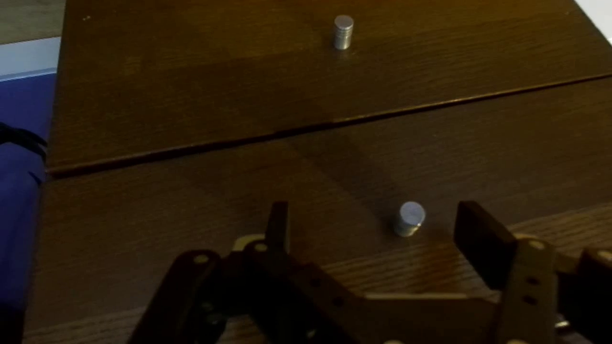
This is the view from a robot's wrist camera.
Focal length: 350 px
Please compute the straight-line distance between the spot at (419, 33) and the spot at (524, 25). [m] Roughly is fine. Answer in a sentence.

Going straight from the spot at (419, 33) to the spot at (524, 25) covers 0.07m.

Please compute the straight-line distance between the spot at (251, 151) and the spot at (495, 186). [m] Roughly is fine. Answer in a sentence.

Going straight from the spot at (251, 151) to the spot at (495, 186) covers 0.12m.

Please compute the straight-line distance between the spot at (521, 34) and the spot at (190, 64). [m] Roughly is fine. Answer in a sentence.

Going straight from the spot at (521, 34) to the spot at (190, 64) covers 0.20m.

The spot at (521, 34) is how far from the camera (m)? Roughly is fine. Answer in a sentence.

From where the picture was taken, the spot at (521, 34) is about 0.22m away.

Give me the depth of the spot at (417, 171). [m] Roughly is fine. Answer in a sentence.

From where the picture was taken, the spot at (417, 171) is about 0.18m away.

